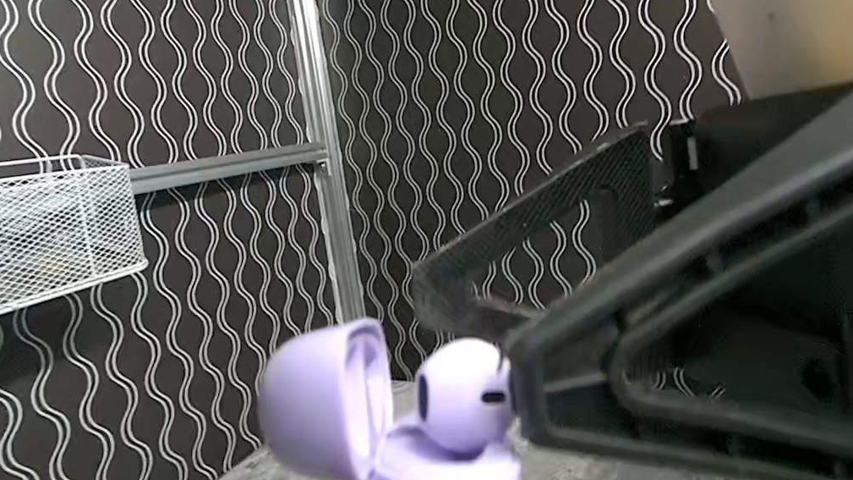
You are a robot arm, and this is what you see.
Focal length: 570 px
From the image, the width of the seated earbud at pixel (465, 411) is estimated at 13 mm.
